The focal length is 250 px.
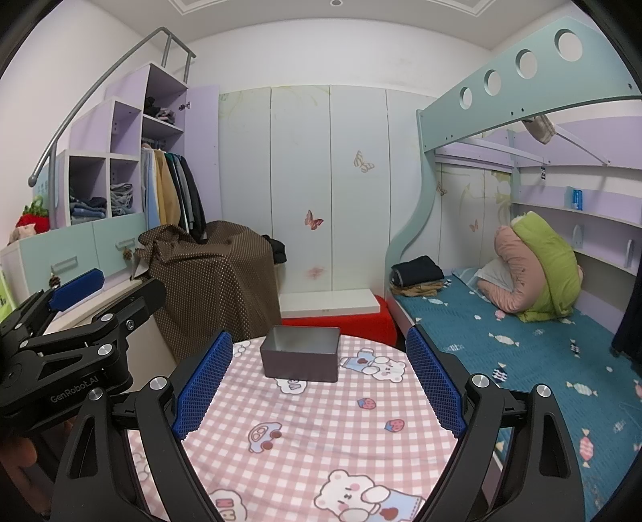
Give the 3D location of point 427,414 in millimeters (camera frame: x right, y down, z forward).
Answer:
(181, 239, 322)

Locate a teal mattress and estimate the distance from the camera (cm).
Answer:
(502, 333), 93.5 cm

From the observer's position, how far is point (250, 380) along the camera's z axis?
44.2 cm

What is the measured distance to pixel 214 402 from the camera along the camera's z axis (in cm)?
37.4

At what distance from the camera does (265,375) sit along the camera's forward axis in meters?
0.456

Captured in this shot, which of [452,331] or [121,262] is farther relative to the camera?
[452,331]

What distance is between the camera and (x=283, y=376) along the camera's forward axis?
0.445 metres

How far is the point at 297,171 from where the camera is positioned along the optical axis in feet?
5.150

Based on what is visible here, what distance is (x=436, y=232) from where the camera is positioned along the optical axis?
5.444 feet

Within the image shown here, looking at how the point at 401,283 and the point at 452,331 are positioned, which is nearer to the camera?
the point at 452,331

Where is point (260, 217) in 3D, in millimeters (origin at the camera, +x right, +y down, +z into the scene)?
(-382, -339, 1647)

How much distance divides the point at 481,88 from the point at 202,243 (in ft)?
5.819

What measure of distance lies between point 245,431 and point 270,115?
5.717 feet

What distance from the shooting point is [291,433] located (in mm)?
316

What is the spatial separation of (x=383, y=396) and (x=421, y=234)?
1.504 m

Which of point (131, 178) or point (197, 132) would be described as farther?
point (197, 132)

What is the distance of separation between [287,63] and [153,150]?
1.134 meters

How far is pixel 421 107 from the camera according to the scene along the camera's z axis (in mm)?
1421
